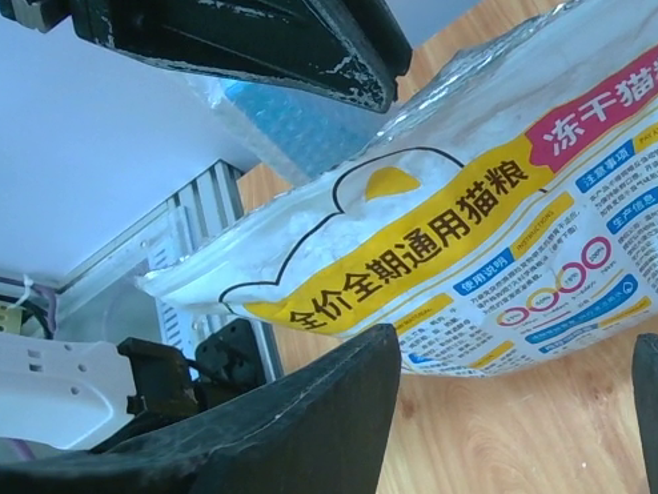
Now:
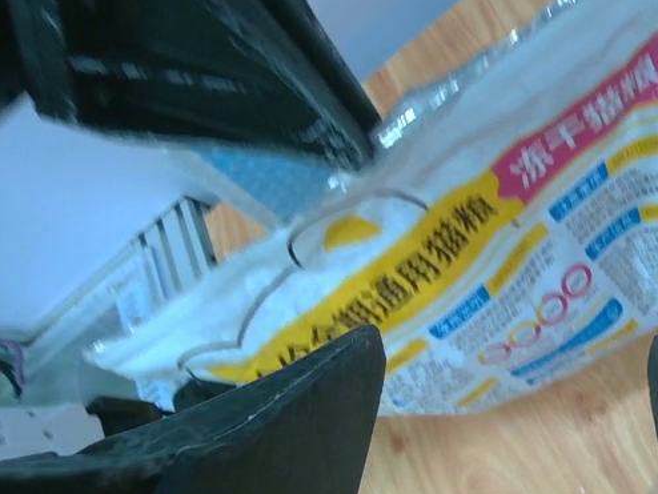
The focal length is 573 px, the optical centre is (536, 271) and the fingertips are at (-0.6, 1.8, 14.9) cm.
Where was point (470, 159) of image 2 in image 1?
[507, 122]
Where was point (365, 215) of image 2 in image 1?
[406, 167]
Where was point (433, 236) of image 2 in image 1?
[466, 194]
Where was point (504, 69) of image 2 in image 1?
[547, 37]
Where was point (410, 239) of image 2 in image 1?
[445, 195]
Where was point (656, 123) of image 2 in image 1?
out of view
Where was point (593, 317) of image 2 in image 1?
[609, 290]
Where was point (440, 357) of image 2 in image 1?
[461, 314]
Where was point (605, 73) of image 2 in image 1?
[640, 51]
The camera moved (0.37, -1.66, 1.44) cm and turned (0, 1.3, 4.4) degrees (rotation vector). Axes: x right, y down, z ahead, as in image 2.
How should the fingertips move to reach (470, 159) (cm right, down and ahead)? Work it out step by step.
Same point in image 1: (507, 122)
Lens distortion: small
Corrected for the turn = (507, 122) rotated by (0, -1.3, -4.4) degrees = (483, 125)
Parallax in y = 125 − 159 = -34 px
Pixels from centre = 125 − 271 = -146 px
Depth = (focal length × move down − pixels from centre × move ahead) / parallax = (573 × (-1.66) − (-146) × 1.44) / (-34) = (-951.18 − (-210.24)) / (-34) = -740.94 / (-34) = 21.8 cm
Right of the camera = (x − centre x) × depth / focal length = (470 − 536) × 21.8 / 573 = -2.5 cm
Down from the camera = (y − centre y) × depth / focal length = (159 − 271) × 21.8 / 573 = -4.3 cm
Offset = (right, down, depth) − fingertips = (-2.5, -4.3, 21.8) − (-0.6, 1.8, 14.9) = (-1.9, -6.1, 6.9) cm
Between the fingers? no
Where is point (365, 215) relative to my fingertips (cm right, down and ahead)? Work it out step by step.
Same point in image 1: (406, 167)
Lens distortion: small
Corrected for the turn = (406, 167) rotated by (0, -1.3, -4.4) degrees = (385, 177)
Parallax in y = 177 − 215 = -38 px
Pixels from centre = 177 − 271 = -94 px
Depth = (focal length × move down − pixels from centre × move ahead) / parallax = (573 × (-1.66) − (-94) × 1.44) / (-38) = (-951.18 − (-135.36)) / (-38) = -815.82 / (-38) = 21.5 cm
Right of the camera = (x − centre x) × depth / focal length = (365 − 536) × 21.5 / 573 = -6.4 cm
Down from the camera = (y − centre y) × depth / focal length = (215 − 271) × 21.5 / 573 = -2.1 cm
Offset = (right, down, depth) − fingertips = (-6.4, -2.1, 21.5) − (-0.6, 1.8, 14.9) = (-5.8, -3.9, 6.6) cm
Between the fingers? no
